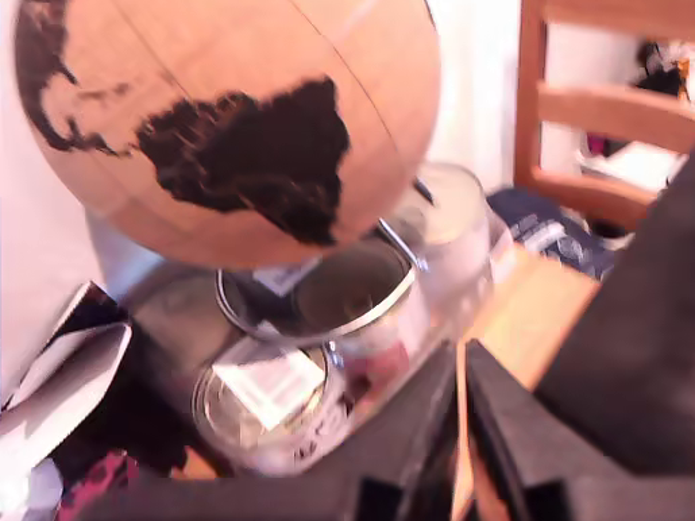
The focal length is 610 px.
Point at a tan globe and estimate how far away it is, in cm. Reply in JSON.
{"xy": [227, 69], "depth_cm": 27.2}
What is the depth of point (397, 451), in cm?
8.6
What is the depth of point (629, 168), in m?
1.093
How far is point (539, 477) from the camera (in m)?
0.078
